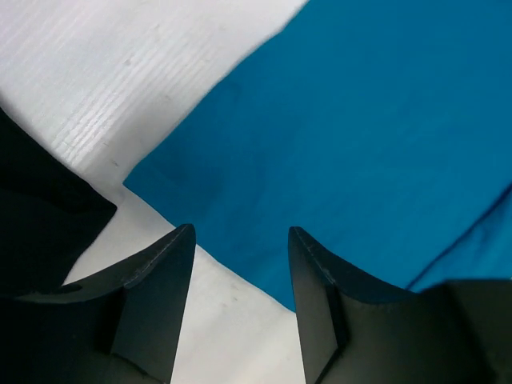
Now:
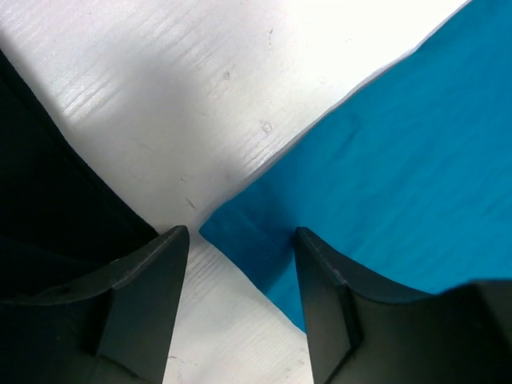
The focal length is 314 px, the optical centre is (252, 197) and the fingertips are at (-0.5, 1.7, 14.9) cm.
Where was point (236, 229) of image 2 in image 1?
[153, 180]
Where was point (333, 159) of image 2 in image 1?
[224, 120]
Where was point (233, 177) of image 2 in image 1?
[145, 140]
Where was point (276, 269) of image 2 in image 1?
[192, 214]
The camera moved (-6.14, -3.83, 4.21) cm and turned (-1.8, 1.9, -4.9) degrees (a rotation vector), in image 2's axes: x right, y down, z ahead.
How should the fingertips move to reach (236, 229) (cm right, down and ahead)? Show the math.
Same point in image 1: (153, 180)
Lens distortion: small
With the camera's turn undone = (153, 180) rotated by (1.8, -1.9, 4.9) degrees = (143, 161)
Disparity in x = 143 − 236 = -93 px
Pixels from centre = 143 − 252 = -109 px
Depth = (focal length × move right − pixels from centre × move ahead) / disparity = (314 × (-6.14) − (-109) × 4.21) / (-93) = (-1927.96 − (-458.89)) / (-93) = -1469.07 / (-93) = 15.8 cm
Right of the camera = (x − centre x) × depth / focal length = (236 − 252) × 15.8 / 314 = -0.8 cm
Down from the camera = (y − centre y) × depth / focal length = (229 − 197) × 15.8 / 314 = 1.6 cm
From the fingertips = (right, down, depth) − fingertips = (-0.8, 1.6, 15.8) − (-0.5, 1.7, 14.9) = (-0.3, -0.1, 0.9) cm
Between the fingers? maybe
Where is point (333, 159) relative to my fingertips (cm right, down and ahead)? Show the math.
Same point in image 1: (224, 120)
Lens distortion: small
With the camera's turn undone = (224, 120) rotated by (1.8, -1.9, 4.9) degrees = (220, 107)
Disparity in x = 220 − 333 = -113 px
Pixels from centre = 220 − 252 = -32 px
Depth = (focal length × move right − pixels from centre × move ahead) / disparity = (314 × (-6.14) − (-32) × 4.21) / (-113) = (-1927.96 − (-134.72)) / (-113) = -1793.24 / (-113) = 15.9 cm
Right of the camera = (x − centre x) × depth / focal length = (333 − 252) × 15.9 / 314 = 4.1 cm
Down from the camera = (y − centre y) × depth / focal length = (159 − 197) × 15.9 / 314 = -1.9 cm
From the fingertips = (right, down, depth) − fingertips = (4.1, -1.9, 15.9) − (-0.5, 1.7, 14.9) = (4.6, -3.6, 1.0) cm
Between the fingers? no
